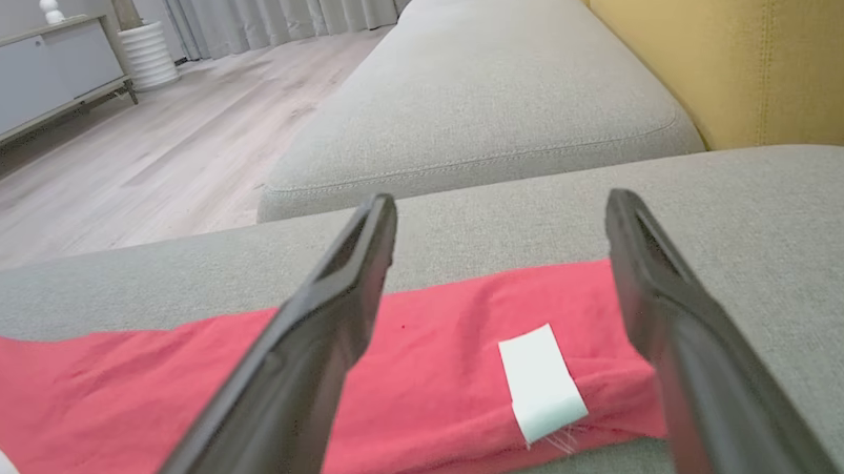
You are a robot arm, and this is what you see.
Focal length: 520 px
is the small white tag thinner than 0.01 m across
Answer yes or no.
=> no
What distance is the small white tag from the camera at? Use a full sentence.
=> By my estimate, the small white tag is 0.204 m from the camera.
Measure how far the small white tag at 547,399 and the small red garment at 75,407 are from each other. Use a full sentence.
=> The estimated distance from the small red garment at 75,407 to the small white tag at 547,399 is 0.230 m.
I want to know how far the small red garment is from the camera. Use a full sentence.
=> In this image, the depth of the small red garment is roughly 0.245 m.
